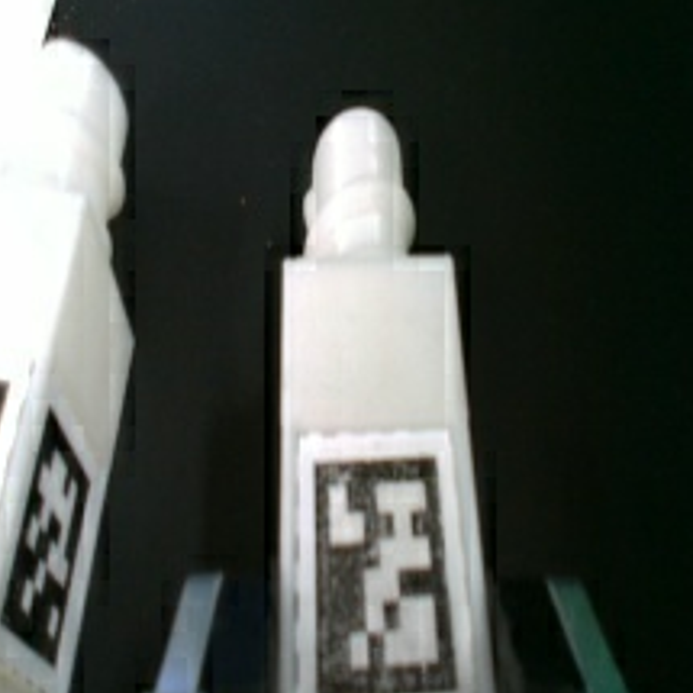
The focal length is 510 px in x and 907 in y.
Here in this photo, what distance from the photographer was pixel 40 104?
10.1cm

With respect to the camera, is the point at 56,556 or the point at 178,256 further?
the point at 178,256

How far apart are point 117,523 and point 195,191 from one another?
0.050m

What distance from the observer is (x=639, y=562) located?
0.111 metres

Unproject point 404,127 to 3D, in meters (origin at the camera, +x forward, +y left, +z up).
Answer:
(0.142, -0.016, 0.035)

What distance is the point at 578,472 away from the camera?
0.116 m

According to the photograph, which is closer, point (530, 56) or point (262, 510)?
point (262, 510)

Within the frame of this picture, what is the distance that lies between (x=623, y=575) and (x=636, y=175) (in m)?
0.069

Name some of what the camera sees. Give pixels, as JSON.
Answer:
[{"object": "leg", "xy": [375, 423]}]

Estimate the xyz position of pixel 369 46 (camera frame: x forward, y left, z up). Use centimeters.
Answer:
(15.0, -0.7, 5.0)

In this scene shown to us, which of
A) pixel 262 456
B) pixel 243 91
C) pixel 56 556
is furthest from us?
pixel 243 91

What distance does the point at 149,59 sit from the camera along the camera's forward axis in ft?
0.462

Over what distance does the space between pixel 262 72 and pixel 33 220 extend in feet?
0.233

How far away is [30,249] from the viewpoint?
3.36 inches

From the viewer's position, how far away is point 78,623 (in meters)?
0.096

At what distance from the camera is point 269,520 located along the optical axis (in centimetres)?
10.6

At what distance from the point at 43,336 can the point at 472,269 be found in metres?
0.094

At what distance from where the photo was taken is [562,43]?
0.517 feet
